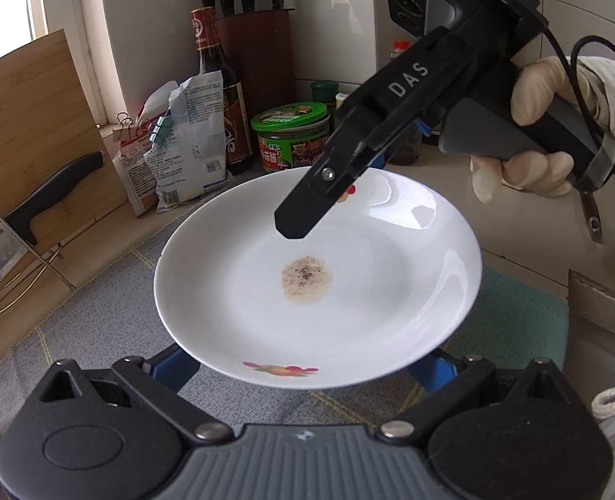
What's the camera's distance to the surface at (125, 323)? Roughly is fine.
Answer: Close to 24 cm.
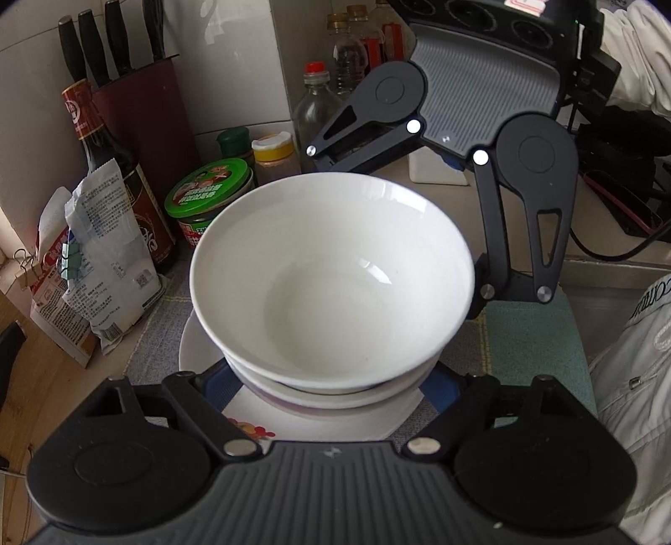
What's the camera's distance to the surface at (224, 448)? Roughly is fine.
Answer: Close to 6 cm.
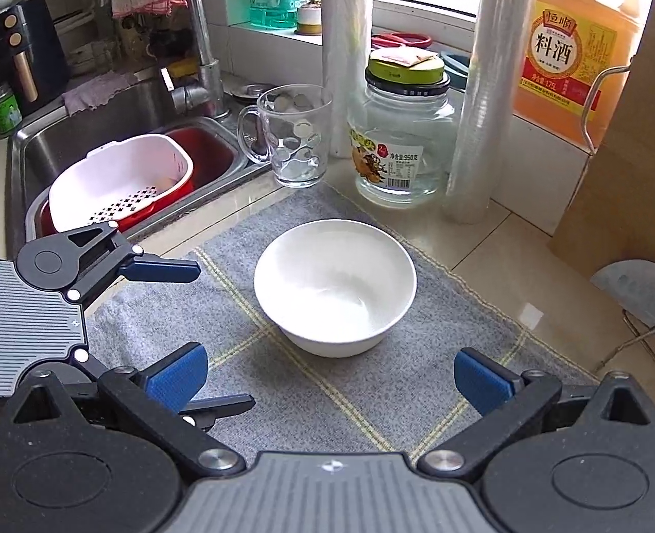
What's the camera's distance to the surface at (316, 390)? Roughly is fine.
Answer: Close to 26 cm.
